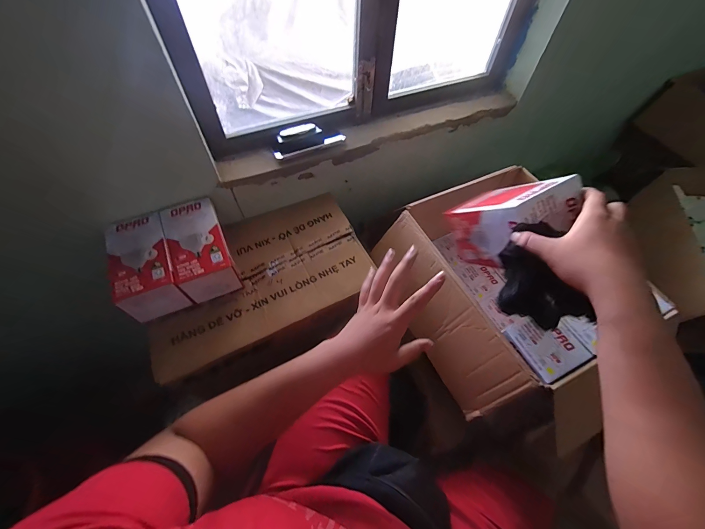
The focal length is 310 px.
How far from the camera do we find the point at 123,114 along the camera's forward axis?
1.443ft

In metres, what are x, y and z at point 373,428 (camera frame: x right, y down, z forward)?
(0.037, 0.283, 0.542)

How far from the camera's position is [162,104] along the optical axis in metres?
0.481

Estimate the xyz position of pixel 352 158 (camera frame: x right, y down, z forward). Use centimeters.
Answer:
(-0.1, -25.7, 76.0)

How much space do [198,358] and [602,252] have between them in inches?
25.43

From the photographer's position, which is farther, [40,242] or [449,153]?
[449,153]

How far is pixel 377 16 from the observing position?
61.7 centimetres

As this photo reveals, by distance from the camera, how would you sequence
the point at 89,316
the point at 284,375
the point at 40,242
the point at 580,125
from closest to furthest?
the point at 284,375, the point at 40,242, the point at 89,316, the point at 580,125

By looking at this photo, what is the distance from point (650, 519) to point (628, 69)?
1.194 metres

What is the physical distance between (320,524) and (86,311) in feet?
2.045

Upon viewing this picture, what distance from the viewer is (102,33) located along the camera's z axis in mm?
357

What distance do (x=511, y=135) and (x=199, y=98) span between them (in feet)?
2.837

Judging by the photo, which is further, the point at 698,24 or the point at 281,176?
the point at 698,24

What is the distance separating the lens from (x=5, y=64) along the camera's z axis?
0.819ft

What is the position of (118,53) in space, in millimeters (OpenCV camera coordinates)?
(-290, -260, 387)

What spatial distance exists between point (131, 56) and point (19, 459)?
2.501ft

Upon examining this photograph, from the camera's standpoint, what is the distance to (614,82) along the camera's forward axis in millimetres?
954

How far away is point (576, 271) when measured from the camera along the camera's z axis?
34.0 cm

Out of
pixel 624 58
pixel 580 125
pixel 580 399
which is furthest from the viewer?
pixel 580 125

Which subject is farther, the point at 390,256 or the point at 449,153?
the point at 449,153

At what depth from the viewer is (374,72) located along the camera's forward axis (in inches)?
27.67

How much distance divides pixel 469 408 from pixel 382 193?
622 mm

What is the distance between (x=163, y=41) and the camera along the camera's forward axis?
1.632 feet
